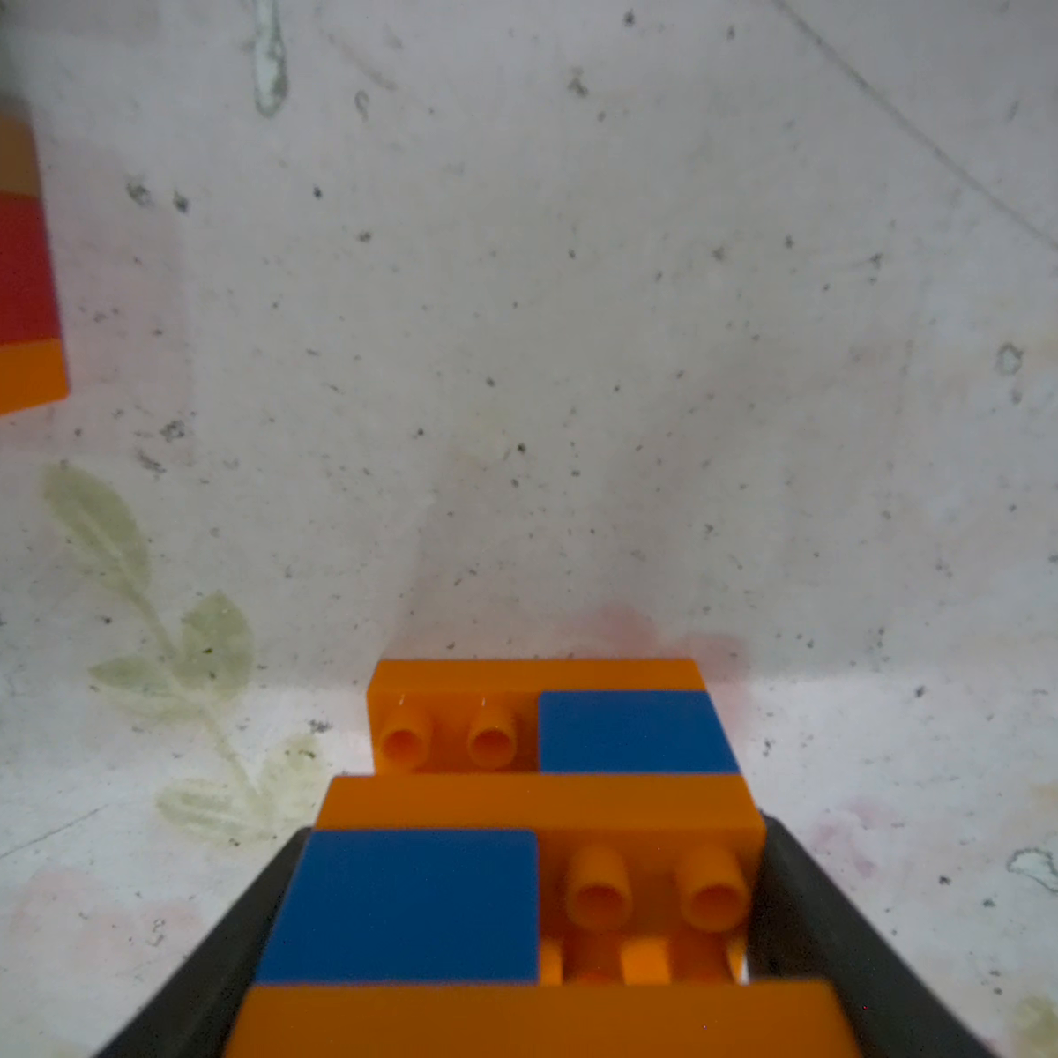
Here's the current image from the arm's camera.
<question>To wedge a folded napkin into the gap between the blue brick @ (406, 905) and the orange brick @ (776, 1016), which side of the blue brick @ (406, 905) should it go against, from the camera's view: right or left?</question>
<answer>right</answer>
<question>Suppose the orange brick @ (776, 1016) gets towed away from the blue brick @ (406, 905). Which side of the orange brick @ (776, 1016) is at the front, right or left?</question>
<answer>right</answer>
